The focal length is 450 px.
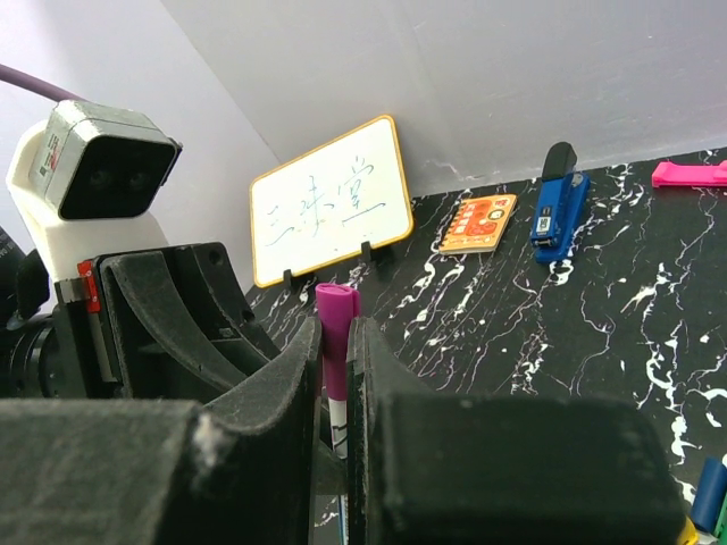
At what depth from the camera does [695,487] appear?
10.68 inches

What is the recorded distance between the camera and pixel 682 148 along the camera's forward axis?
0.495 m

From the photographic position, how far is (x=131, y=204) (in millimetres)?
195

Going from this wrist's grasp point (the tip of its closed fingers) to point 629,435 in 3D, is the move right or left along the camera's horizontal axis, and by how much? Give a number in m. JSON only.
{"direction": "right", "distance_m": 0.027}

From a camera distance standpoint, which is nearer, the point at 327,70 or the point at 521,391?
the point at 521,391

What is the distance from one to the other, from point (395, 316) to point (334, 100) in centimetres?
39.5

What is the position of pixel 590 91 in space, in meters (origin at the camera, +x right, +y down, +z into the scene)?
(0.264, -0.216, 0.517)

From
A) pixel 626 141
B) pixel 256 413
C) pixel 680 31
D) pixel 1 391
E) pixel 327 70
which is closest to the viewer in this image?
pixel 256 413

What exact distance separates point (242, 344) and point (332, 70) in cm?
61.3

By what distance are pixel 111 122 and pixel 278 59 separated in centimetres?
63.5

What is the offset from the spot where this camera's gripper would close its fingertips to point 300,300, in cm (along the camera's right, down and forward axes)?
(-9.2, 2.0, 55.6)

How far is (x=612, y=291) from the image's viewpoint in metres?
0.407

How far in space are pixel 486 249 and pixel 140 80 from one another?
0.622 metres

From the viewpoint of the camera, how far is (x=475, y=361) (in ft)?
1.421

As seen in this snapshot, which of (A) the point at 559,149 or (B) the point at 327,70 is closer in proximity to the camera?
(A) the point at 559,149

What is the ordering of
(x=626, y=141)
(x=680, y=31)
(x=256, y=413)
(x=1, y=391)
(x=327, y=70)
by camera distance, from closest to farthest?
(x=256, y=413) → (x=1, y=391) → (x=680, y=31) → (x=626, y=141) → (x=327, y=70)

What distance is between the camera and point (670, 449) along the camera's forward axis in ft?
0.961

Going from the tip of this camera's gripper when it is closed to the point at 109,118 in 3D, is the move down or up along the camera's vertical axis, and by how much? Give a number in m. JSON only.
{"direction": "up", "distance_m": 0.078}

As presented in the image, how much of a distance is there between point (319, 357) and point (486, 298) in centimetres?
40.3

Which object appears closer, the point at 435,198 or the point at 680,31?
the point at 680,31

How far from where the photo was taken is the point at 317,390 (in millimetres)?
100

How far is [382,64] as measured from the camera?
0.640m

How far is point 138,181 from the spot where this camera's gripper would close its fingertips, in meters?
0.112

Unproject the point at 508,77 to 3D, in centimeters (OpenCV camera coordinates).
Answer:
(18.1, -25.0, 55.7)

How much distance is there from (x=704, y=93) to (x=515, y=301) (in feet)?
0.960

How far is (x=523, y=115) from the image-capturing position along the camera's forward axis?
22.87 inches

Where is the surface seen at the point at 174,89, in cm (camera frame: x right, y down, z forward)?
(-32.9, -32.5, 76.8)
